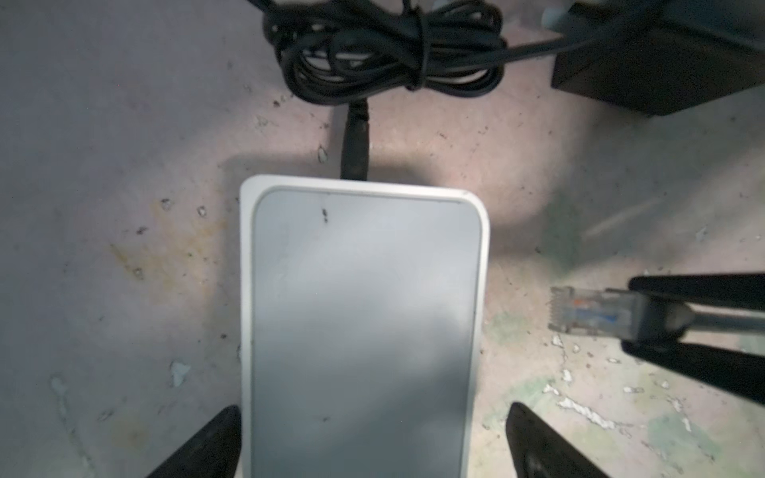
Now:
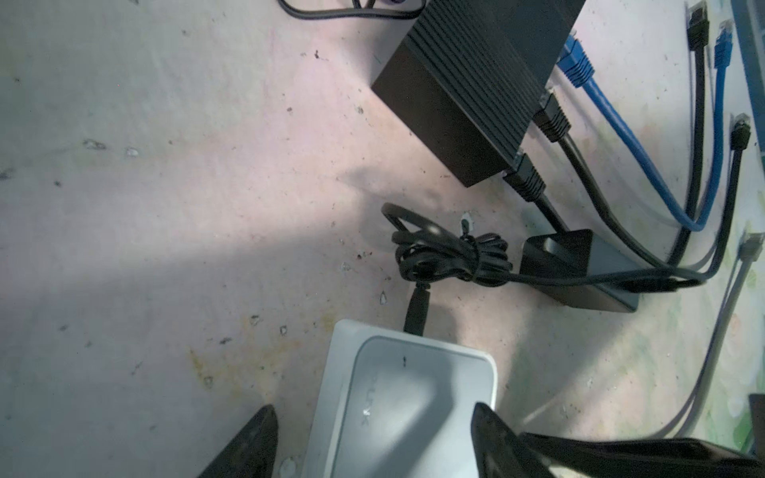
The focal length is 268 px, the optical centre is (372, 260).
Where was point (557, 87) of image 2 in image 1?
out of view
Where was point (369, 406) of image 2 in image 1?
[283, 274]
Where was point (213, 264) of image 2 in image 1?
[100, 148]
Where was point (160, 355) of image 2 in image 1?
[83, 251]
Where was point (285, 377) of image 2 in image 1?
[219, 261]
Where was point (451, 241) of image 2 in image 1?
[347, 3]
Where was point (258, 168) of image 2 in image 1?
[110, 12]
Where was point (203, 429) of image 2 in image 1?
[148, 318]
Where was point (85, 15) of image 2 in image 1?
out of view
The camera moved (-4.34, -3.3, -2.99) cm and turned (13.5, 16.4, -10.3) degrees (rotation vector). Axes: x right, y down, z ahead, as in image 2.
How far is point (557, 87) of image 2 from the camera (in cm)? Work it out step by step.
Match in image 1: out of view, so can't triangulate
Estimated depth ≈ 18.3 cm
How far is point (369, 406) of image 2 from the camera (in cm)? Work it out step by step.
Match in image 1: (283, 274)
Lens distortion: small, but non-square pixels can throw off triangulation
Estimated depth ≈ 8.9 cm
